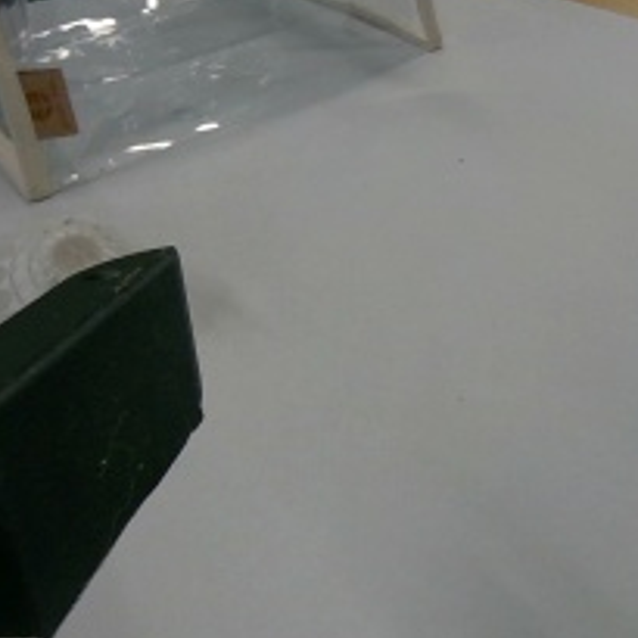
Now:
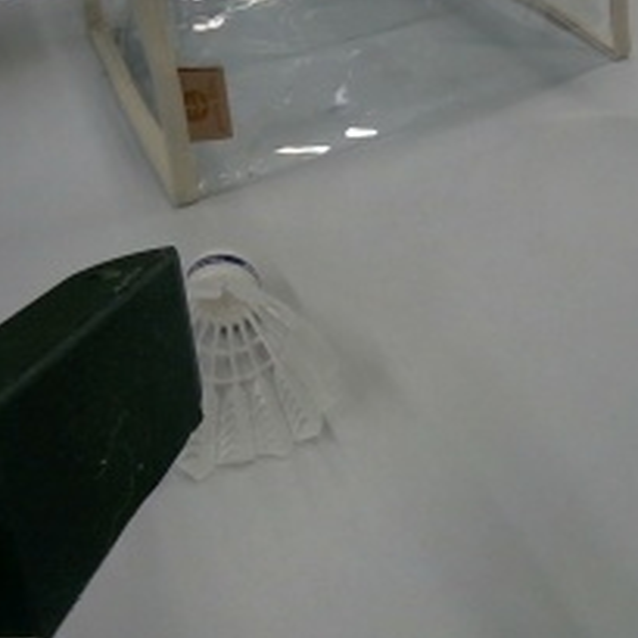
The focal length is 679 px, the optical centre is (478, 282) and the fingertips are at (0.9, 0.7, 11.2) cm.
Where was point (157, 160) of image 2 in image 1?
[8, 166]
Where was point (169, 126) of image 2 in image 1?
[15, 124]
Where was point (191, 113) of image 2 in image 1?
[35, 113]
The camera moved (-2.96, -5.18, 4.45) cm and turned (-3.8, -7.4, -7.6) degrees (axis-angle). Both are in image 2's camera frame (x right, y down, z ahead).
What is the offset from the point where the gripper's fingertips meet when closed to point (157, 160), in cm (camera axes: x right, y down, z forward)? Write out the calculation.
Same point in image 1: (8, 166)
Lens distortion: small
Without the rotation = (8, 166) rotated by (3.8, 7.4, 7.6) degrees = (142, 77)
Disparity in y = 77 - 160 = -83 px
Pixels from centre = 77 - 282 = -205 px
Depth = (focal length * move down - pixels from centre * move ahead) / disparity = (679 * (-5.18) - (-205) * 4.45) / (-83) = (-3517.22 - (-912.25)) / (-83) = -2604.97 / (-83) = 31.4 cm
Right of the camera = (x - centre x) * depth / focal length = (157 - 478) * 31.4 / 679 = -14.8 cm
Down from the camera = (y - centre y) * depth / focal length = (160 - 282) * 31.4 / 679 = -5.6 cm
From the fingertips = (right, down, depth) - fingertips = (-14.8, -5.6, 31.4) - (0.9, 0.7, 11.2) = (-15.7, -6.3, 20.2) cm
Between the fingers? no
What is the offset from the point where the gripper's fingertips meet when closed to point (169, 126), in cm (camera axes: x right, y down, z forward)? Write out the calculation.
Same point in image 1: (15, 124)
Lens distortion: small
Without the rotation = (15, 124) rotated by (3.8, 7.4, 7.6) degrees = (152, 38)
Disparity in y = 38 - 126 = -88 px
Pixels from centre = 38 - 282 = -244 px
Depth = (focal length * move down - pixels from centre * move ahead) / disparity = (679 * (-5.18) - (-244) * 4.45) / (-88) = (-3517.22 - (-1085.8)) / (-88) = -2431.42 / (-88) = 27.6 cm
Right of the camera = (x - centre x) * depth / focal length = (169 - 478) * 27.6 / 679 = -12.6 cm
Down from the camera = (y - centre y) * depth / focal length = (126 - 282) * 27.6 / 679 = -6.3 cm
From the fingertips = (right, down, depth) - fingertips = (-12.6, -6.3, 27.6) - (0.9, 0.7, 11.2) = (-13.5, -7.0, 16.4) cm
Between the fingers? no
